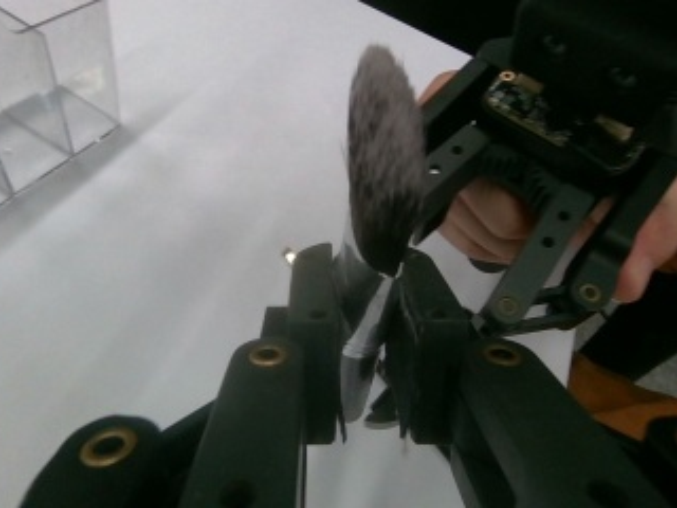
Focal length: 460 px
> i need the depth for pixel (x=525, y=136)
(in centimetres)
15.2 cm
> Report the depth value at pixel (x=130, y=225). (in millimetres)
253 mm
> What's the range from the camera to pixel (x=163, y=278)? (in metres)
0.240 m
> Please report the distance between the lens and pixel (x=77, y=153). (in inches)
10.5 in
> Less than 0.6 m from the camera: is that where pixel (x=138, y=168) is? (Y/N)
Y
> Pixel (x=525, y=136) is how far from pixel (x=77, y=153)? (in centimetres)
24.7 cm
